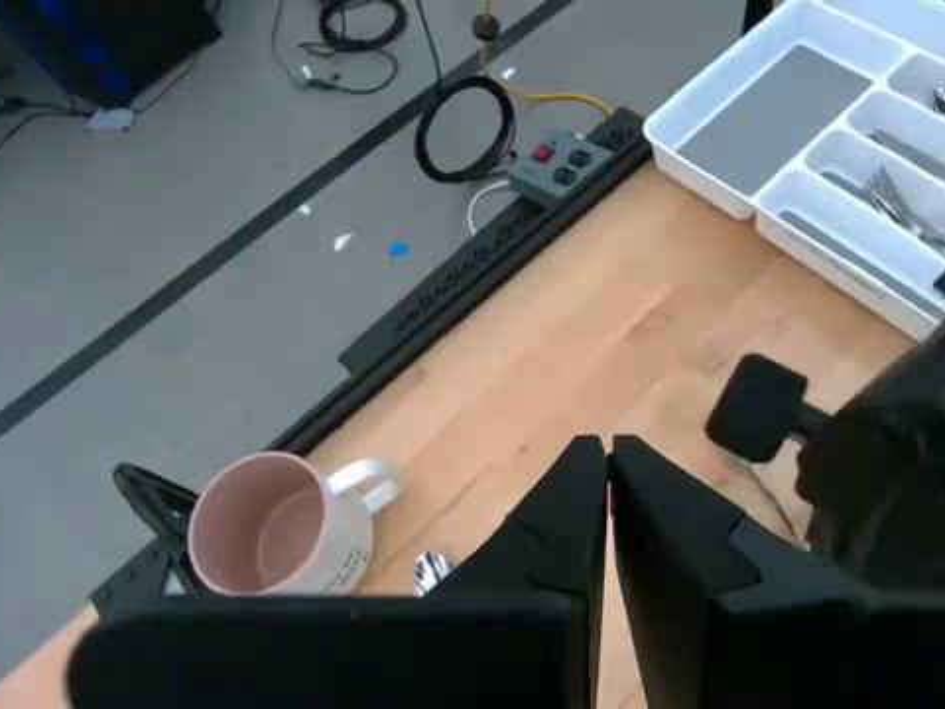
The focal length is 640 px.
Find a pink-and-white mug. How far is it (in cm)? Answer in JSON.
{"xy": [274, 522], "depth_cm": 47.7}
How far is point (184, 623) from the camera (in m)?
0.035
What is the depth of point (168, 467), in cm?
148.0
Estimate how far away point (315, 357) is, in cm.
155.5
